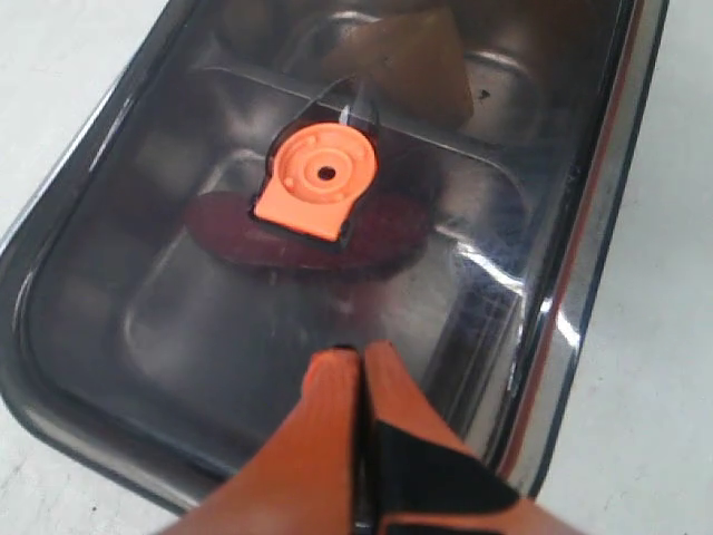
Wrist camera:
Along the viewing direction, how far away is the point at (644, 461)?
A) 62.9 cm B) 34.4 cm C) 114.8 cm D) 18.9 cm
D
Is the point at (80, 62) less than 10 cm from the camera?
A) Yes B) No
B
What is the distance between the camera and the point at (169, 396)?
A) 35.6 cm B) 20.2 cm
B
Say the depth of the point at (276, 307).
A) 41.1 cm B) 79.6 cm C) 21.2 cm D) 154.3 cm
C
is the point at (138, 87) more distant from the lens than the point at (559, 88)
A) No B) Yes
A
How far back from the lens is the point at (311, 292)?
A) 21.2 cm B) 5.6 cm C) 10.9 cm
A
